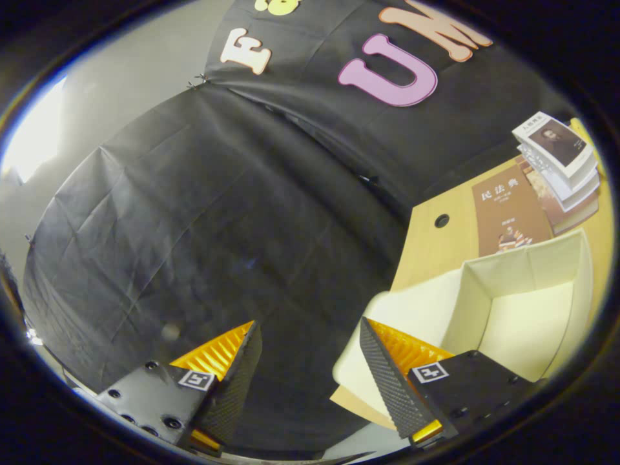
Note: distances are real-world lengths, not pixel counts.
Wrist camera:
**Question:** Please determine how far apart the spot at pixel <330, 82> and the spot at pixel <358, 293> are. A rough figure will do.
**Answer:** 94 cm

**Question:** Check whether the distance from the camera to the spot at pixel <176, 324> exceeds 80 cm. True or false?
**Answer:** false

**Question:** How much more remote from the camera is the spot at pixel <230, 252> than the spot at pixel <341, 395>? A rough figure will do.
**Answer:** 21 cm

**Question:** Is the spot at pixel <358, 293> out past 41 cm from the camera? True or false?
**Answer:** true

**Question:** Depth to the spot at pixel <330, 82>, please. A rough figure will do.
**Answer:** 64 cm

